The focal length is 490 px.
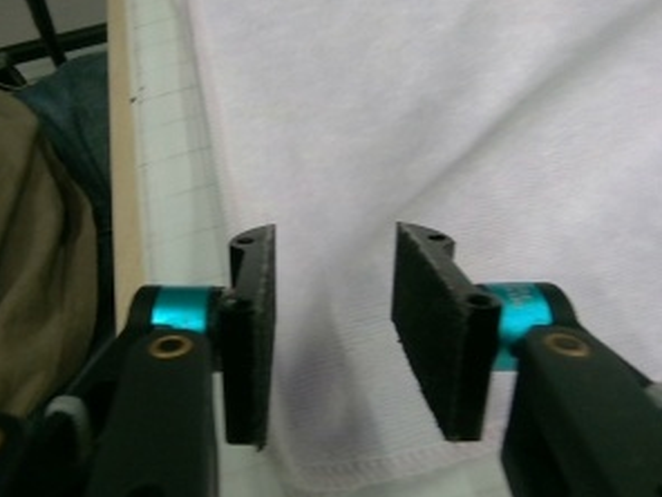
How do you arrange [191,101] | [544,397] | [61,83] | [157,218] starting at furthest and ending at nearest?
1. [61,83]
2. [191,101]
3. [157,218]
4. [544,397]

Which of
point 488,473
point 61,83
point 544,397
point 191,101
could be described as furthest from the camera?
point 61,83

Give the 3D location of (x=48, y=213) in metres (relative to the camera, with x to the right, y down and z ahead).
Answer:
(-0.161, -0.020, 0.261)

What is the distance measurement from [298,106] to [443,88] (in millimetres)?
56

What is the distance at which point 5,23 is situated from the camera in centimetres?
120.8

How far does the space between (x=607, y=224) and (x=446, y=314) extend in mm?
97

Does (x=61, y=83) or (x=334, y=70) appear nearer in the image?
(x=334, y=70)

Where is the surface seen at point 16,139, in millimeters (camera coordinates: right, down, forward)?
(-185, -64, 267)

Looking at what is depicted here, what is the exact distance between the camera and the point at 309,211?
0.537ft

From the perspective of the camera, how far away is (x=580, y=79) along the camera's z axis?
0.187 m

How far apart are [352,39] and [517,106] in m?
0.075

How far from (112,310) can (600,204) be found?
23.5 cm

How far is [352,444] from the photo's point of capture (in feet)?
0.418

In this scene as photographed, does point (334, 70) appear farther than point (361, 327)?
Yes

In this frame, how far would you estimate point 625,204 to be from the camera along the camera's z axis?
157 millimetres

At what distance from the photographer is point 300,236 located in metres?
0.159

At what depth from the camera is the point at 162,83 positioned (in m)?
0.204

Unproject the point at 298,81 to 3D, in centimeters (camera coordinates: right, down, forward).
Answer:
(-1.4, -6.8, 19.8)

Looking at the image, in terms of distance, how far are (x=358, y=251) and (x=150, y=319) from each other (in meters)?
0.087

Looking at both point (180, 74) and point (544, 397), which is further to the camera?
point (180, 74)

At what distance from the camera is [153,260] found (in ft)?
0.507

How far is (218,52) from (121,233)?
9.8 cm

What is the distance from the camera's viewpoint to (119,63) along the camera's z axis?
216 millimetres
